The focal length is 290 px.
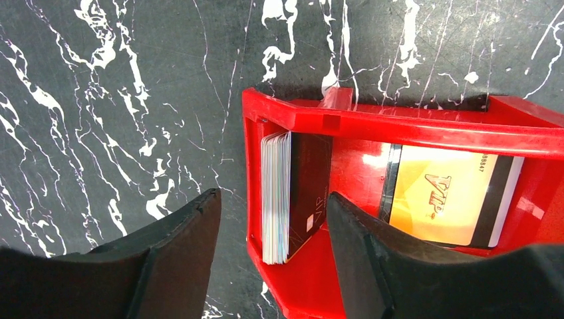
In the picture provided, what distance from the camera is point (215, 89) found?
0.205 metres

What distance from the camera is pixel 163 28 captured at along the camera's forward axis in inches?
7.80

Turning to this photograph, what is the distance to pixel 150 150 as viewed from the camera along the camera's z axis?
0.240m

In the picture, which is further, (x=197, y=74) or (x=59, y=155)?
(x=59, y=155)

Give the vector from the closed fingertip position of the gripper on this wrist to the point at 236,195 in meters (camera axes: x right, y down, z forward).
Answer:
(-0.031, 0.009, 0.086)

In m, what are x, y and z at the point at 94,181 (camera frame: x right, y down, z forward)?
(-0.173, 0.019, 0.271)

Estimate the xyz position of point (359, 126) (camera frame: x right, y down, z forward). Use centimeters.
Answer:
(3.3, -1.4, 11.4)

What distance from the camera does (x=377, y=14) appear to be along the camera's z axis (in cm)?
16.4

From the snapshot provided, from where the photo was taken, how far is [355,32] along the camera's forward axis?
0.170m

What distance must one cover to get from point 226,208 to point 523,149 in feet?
0.649

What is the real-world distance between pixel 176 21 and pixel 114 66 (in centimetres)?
6.5

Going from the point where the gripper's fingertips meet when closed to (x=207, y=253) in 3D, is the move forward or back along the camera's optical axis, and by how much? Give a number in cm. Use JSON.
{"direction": "back", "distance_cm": 2.4}

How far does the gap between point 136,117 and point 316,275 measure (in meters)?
0.183

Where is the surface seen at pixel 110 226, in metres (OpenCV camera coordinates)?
(-0.169, 0.066, 0.289)

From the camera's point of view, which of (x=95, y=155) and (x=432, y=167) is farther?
(x=95, y=155)

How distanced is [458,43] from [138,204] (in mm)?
276

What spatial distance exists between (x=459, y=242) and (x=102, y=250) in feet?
0.698

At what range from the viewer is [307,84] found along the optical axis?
188 mm

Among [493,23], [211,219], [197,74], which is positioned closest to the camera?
[211,219]

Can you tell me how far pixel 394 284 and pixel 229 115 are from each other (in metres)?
0.169

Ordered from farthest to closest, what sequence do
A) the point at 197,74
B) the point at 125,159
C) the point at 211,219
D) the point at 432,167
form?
the point at 125,159 → the point at 197,74 → the point at 432,167 → the point at 211,219

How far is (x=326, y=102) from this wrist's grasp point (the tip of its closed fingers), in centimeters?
6.0

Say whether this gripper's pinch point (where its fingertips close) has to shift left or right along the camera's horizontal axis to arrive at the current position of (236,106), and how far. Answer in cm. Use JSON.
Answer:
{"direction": "left", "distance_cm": 2.7}

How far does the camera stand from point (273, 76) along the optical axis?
192 millimetres

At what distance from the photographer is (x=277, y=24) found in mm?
179

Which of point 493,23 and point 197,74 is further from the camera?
point 197,74

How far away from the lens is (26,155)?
28.0 centimetres
